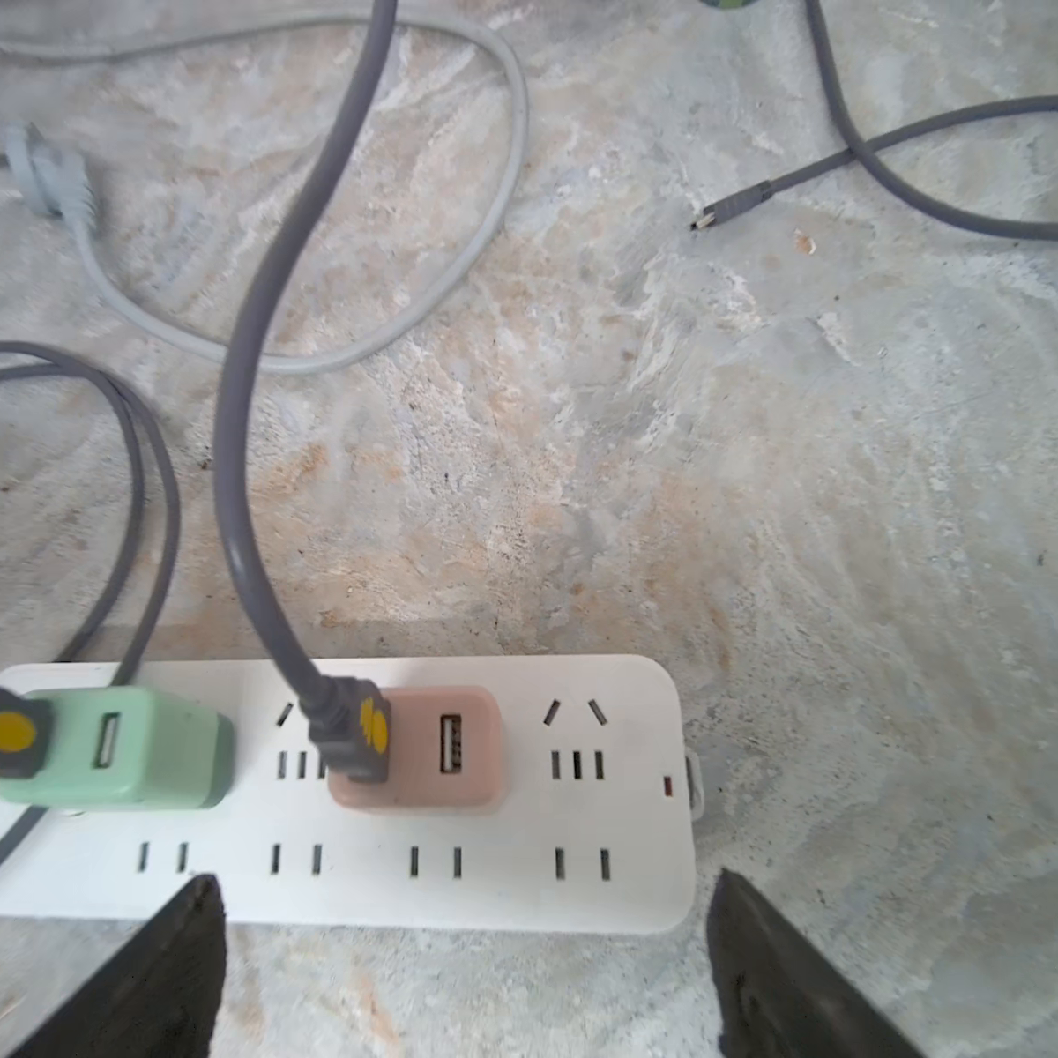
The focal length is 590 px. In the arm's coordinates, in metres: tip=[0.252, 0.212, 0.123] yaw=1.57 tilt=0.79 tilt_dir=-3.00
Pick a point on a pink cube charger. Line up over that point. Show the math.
Pink cube charger: at (444, 745)
Where the gripper would land: (500, 838)
Gap right in the picture ≈ -0.010 m
Gap up in the picture ≈ 0.023 m
Picture right, in the arm's axes = (cos(yaw), sin(yaw)) = (cos(1.57), sin(1.57)) = (0.001, 1.000)
Picture up, in the arm's axes = (-sin(yaw), cos(yaw)) = (-1.000, 0.001)
Move = gap right × picture right + gap up × picture up = -0.010 × (0.001, 1.000) + 0.023 × (-1.000, 0.001) = (-0.023, -0.010) m
Target = tip + move = (0.252, 0.212) + (-0.023, -0.010) = (0.229, 0.202) m
Distance to move = √((-0.023)² + (-0.010)²) = 0.025 m
Lined up before the move (within 0.02 m)? 0.025 ≥ 0.02, so no
